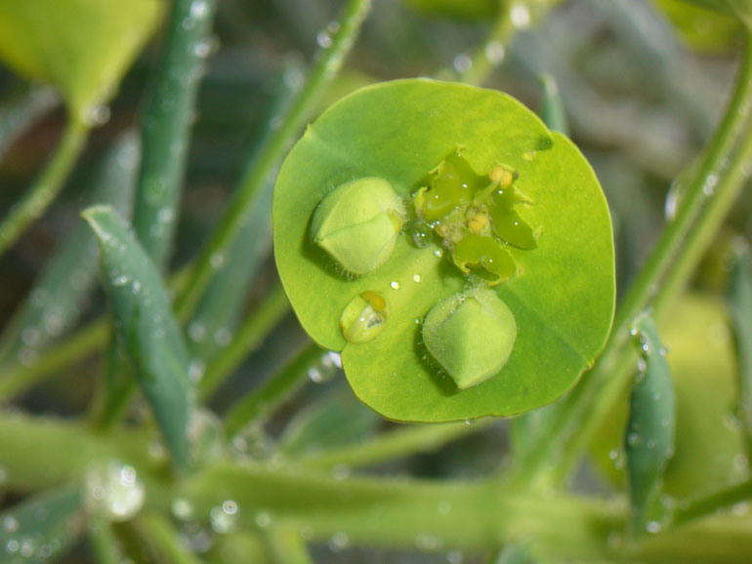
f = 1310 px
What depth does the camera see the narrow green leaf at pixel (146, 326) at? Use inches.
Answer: 2.2 in
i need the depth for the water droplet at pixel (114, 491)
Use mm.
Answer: 65 mm
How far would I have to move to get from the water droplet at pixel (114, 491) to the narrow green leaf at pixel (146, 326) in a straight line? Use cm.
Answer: 1.3 cm
